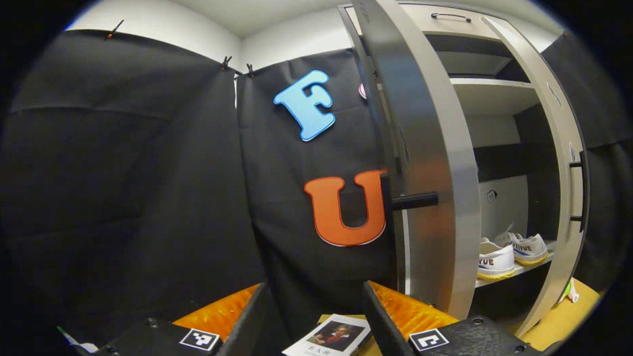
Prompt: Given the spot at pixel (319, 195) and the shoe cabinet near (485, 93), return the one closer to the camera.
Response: shoe cabinet near (485, 93)

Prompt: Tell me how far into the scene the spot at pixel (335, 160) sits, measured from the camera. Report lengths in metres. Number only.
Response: 0.857

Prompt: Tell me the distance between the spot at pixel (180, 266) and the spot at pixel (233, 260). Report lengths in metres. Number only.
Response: 0.221

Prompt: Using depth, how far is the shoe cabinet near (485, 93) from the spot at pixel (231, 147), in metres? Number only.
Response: 0.892

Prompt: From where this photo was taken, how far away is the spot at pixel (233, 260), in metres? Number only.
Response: 0.723

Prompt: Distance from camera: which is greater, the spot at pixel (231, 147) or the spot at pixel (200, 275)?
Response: spot at pixel (231, 147)

